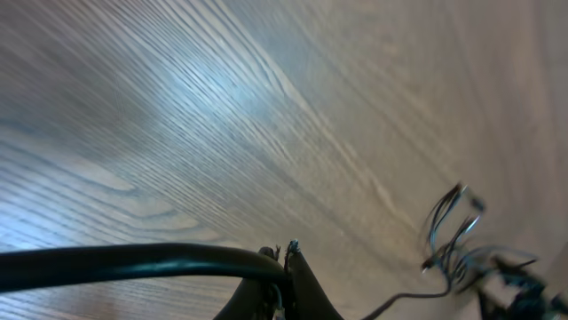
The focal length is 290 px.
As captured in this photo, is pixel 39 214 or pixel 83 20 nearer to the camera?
pixel 83 20

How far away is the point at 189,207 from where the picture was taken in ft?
0.872

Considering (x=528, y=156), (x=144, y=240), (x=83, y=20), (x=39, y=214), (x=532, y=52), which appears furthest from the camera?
(x=528, y=156)

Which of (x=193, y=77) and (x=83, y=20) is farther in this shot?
(x=193, y=77)

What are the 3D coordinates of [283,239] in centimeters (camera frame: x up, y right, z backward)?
(-9.1, -0.1, -33.3)

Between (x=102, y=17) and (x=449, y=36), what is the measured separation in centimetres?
37.9

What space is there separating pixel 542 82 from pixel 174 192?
2.129 ft

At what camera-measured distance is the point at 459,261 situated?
582 millimetres

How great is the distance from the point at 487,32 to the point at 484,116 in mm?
130

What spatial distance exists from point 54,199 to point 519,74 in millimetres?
642

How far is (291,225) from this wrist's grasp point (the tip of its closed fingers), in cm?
24.1

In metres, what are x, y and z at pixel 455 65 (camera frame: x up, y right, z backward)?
(0.129, 0.231, -0.386)

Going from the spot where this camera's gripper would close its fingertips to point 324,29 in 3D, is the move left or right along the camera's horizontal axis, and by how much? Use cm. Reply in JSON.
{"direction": "right", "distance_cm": 3.9}

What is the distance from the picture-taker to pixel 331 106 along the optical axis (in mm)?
308

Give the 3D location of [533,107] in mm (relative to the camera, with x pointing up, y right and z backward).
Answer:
(100, 465, -532)

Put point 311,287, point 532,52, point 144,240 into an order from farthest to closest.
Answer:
point 532,52, point 144,240, point 311,287

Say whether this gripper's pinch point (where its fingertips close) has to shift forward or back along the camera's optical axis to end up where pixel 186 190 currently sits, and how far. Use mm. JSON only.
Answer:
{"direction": "forward", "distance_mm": 164}

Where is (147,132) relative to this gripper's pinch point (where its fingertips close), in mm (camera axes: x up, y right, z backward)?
(56, -108, -134)

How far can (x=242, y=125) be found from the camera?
0.874 feet

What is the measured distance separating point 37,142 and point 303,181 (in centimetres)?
23.0

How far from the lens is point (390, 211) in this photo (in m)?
0.417

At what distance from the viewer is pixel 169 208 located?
0.843 feet

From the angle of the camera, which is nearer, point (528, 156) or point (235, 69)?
point (235, 69)

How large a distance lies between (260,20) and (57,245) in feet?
0.801

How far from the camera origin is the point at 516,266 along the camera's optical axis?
1.870 ft

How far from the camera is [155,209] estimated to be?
251 millimetres

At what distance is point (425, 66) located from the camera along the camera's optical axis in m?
0.358
